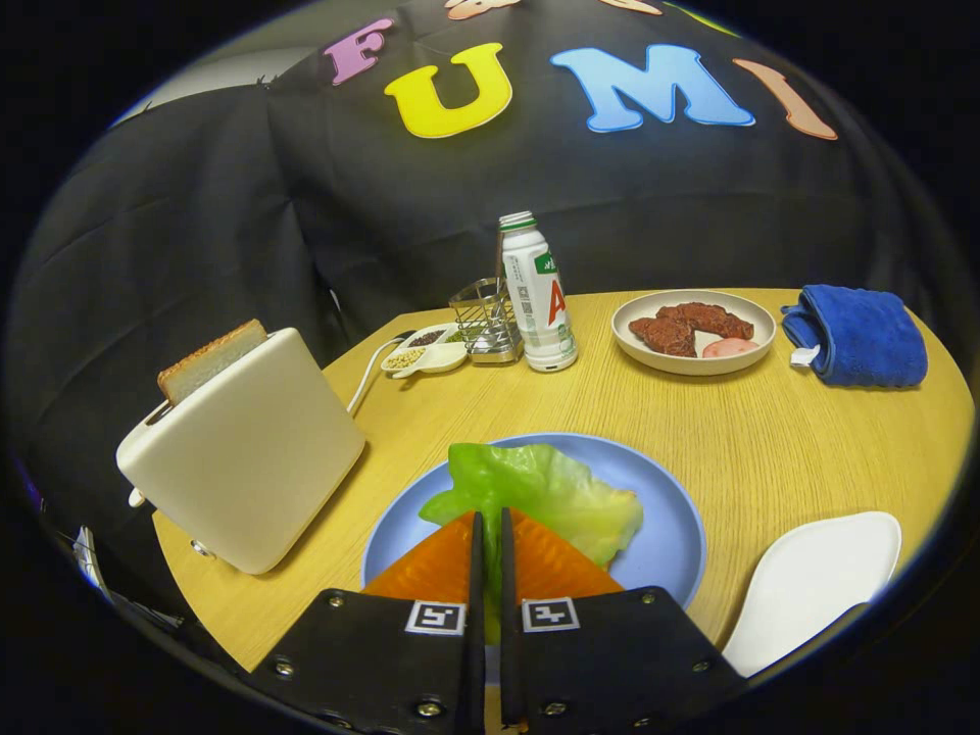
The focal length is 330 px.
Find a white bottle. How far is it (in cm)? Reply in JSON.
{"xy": [538, 296], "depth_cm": 34.0}
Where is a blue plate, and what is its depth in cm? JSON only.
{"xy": [669, 521], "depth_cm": 15.9}
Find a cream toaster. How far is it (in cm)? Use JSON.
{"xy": [255, 459], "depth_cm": 20.5}
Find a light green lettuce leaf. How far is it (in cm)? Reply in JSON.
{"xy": [541, 490], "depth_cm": 15.5}
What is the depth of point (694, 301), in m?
0.399
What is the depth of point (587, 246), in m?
0.576
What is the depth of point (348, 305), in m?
0.904
